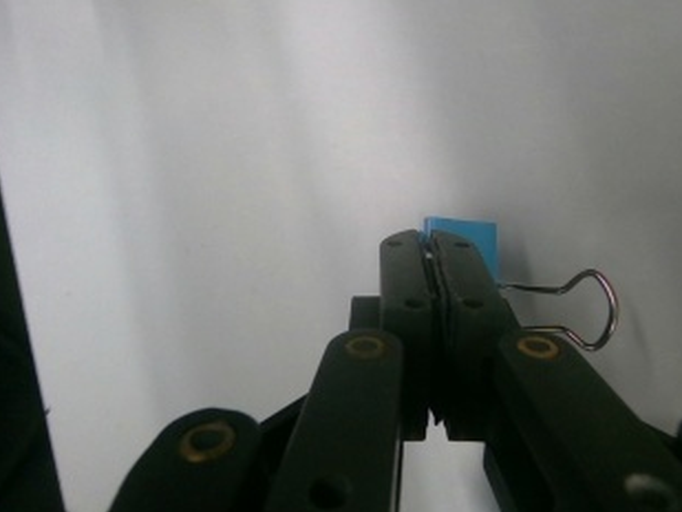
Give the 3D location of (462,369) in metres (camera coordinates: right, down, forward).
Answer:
(0.021, 0.020, 0.081)

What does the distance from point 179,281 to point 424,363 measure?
11.1 centimetres

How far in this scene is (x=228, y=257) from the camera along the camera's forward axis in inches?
6.45

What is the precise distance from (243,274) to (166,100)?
7.0 cm

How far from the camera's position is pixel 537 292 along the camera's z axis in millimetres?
134

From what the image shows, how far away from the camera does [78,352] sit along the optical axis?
0.583ft

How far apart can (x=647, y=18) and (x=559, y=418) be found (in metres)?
0.131

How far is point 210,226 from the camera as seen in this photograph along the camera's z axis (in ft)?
0.547

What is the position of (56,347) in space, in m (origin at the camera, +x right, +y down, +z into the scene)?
(-0.101, 0.033, 0.180)

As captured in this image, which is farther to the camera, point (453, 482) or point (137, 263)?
point (137, 263)

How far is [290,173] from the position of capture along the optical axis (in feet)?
0.525

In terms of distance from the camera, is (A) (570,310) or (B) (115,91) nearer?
(A) (570,310)

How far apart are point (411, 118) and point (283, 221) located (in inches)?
2.08

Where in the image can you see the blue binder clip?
[469, 232]

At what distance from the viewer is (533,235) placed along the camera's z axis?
0.136 meters

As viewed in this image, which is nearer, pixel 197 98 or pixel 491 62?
pixel 491 62

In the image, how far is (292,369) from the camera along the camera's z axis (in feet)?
0.506

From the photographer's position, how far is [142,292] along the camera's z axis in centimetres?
17.2
